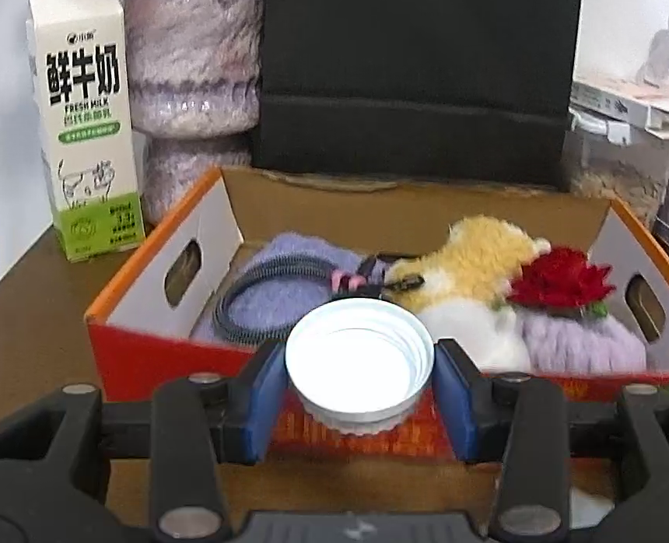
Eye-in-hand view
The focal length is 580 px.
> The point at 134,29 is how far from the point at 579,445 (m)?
0.431 meters.
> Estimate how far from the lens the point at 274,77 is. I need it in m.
0.438 meters.
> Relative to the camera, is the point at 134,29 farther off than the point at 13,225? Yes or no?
No.
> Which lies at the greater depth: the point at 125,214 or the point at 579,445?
The point at 125,214.
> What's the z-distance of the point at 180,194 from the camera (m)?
0.479 meters.
